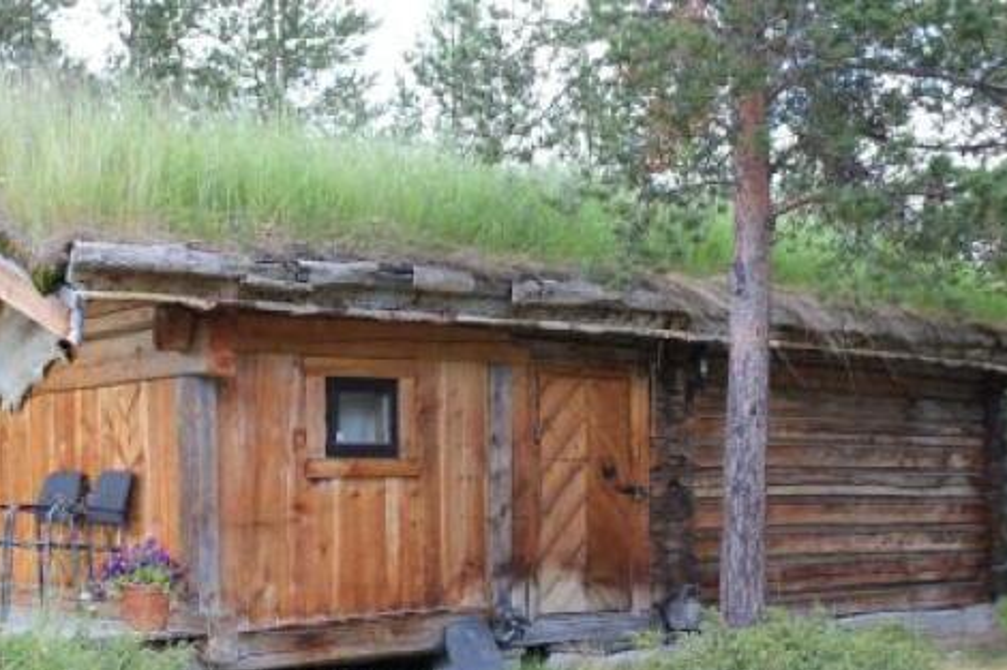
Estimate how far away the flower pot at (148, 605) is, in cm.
866.4
